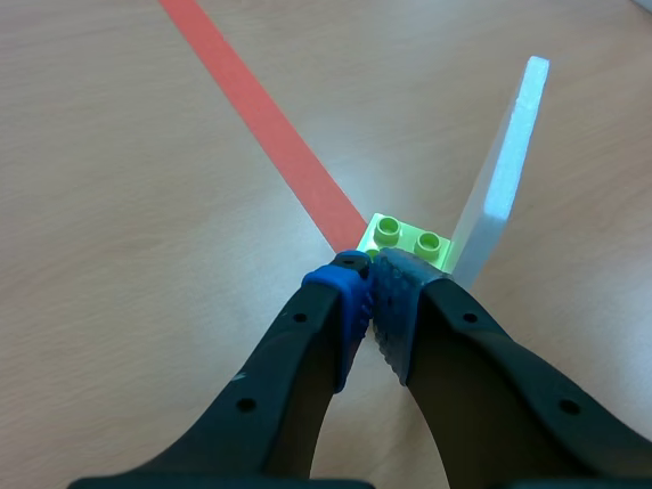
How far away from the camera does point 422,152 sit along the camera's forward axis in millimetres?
208

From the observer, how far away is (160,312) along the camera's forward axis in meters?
0.157

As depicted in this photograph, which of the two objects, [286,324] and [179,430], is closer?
[286,324]

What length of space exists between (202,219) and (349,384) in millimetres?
85

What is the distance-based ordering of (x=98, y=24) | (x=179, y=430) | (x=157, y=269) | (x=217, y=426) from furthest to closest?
(x=98, y=24), (x=157, y=269), (x=179, y=430), (x=217, y=426)

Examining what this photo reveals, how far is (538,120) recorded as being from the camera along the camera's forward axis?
0.750 ft

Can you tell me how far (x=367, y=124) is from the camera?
0.214 meters

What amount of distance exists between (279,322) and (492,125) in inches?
7.04

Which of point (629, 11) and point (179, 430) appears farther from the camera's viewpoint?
point (629, 11)

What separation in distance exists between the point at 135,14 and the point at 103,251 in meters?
0.144

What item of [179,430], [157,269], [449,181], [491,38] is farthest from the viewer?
[491,38]

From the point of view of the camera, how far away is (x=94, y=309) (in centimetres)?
15.5

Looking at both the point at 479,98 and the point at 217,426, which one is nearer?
the point at 217,426

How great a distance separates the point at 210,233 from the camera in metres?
0.175

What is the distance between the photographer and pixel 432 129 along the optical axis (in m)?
0.217

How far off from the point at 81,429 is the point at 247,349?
2.15 inches

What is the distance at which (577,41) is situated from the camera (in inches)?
10.58

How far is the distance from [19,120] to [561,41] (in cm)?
29.2

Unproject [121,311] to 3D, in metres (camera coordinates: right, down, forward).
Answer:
(-0.071, 0.023, 0.156)

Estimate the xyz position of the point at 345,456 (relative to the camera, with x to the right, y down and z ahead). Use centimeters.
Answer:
(0.6, 6.6, 13.9)

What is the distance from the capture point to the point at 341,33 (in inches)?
9.73

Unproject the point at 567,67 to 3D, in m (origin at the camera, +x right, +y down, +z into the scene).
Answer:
(0.139, -0.102, 0.254)

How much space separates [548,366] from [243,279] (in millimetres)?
116
